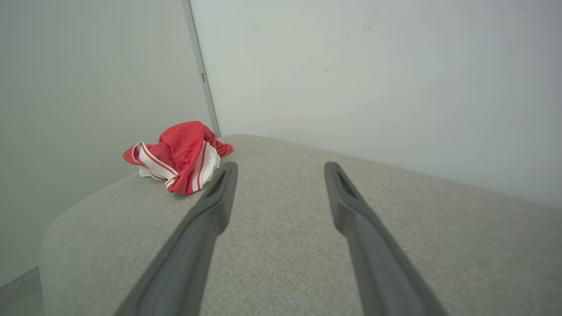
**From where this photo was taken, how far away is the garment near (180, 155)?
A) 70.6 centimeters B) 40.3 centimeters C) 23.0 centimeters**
B

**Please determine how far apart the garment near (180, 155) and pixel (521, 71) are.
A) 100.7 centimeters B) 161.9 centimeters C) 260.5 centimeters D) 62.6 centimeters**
D

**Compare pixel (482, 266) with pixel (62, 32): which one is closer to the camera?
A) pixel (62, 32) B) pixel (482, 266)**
B

